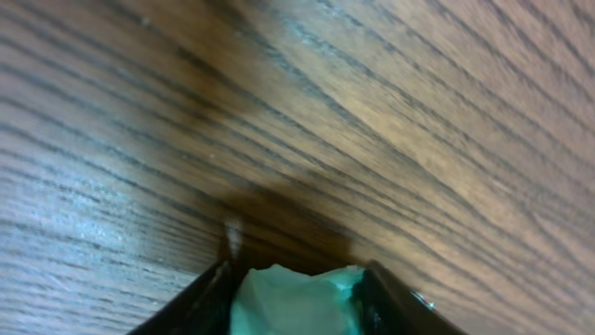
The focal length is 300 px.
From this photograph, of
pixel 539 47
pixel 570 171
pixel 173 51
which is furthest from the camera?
pixel 570 171

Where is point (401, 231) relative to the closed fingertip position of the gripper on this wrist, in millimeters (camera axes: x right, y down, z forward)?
(39, -11, 14)

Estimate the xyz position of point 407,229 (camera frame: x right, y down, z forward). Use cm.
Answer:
(4.1, 2.3, 11.0)

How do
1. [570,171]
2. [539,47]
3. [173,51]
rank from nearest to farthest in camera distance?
[173,51]
[539,47]
[570,171]

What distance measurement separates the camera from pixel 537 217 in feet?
0.413

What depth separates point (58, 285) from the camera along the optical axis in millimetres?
84

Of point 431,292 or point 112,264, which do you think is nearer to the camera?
point 112,264

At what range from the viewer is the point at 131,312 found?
9.5cm

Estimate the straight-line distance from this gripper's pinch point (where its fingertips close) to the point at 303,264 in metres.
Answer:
0.010

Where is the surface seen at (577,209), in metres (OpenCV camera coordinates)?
(0.124, 0.019, 0.131)

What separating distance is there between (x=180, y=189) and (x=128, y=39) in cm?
3.8

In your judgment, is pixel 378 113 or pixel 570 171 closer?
pixel 378 113

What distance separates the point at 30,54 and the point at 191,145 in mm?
36

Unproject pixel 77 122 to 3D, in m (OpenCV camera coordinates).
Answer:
(-0.050, -0.010, 0.068)

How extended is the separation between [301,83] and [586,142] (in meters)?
0.116

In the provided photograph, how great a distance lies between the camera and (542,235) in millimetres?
133

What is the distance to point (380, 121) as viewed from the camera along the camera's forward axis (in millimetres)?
88

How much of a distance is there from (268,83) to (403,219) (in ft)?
0.222

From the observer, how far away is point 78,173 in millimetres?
73

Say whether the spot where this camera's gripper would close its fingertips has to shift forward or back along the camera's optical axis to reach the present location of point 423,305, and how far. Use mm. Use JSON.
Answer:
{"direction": "back", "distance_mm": 30}

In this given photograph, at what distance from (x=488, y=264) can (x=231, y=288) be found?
0.365ft

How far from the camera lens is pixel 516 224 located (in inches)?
4.90

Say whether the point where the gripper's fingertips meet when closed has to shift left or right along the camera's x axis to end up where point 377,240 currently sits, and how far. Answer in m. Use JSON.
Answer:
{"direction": "right", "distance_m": 0.030}

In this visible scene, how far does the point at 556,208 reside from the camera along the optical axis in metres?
0.127

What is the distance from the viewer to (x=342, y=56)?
3.04 inches

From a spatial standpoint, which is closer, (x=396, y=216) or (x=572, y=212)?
(x=396, y=216)

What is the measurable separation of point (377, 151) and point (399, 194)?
1.9 cm
